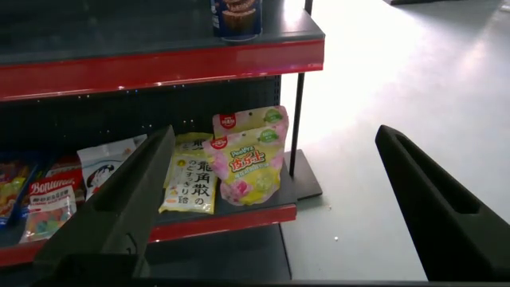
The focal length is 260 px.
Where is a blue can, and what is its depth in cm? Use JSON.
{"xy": [236, 13], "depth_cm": 29.8}
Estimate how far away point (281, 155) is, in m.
0.585
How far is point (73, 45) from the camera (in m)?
0.324
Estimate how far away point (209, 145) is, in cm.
52.3
